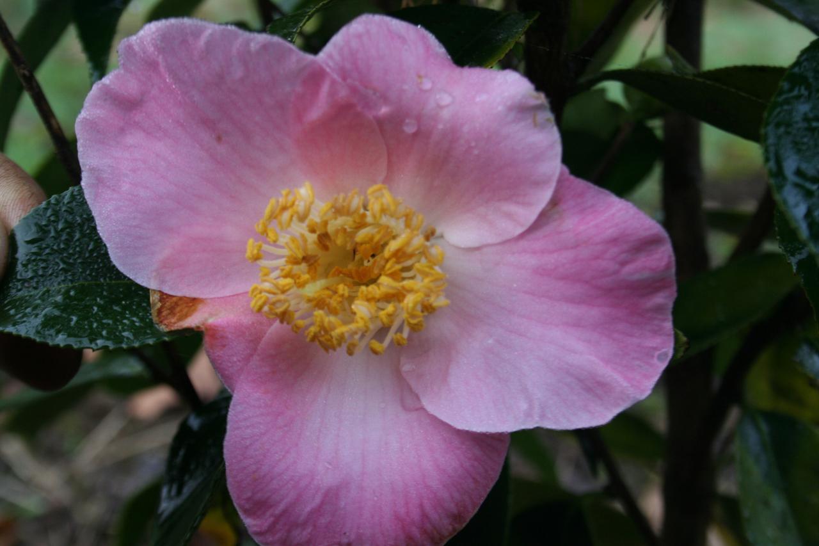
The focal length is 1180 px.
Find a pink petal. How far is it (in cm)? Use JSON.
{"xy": [211, 150], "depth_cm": 16.4}
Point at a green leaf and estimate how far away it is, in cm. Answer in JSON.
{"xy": [707, 94], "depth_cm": 17.7}
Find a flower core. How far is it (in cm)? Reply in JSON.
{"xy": [347, 267], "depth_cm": 17.7}
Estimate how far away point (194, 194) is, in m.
0.166
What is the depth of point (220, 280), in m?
0.170
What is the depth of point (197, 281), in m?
0.168
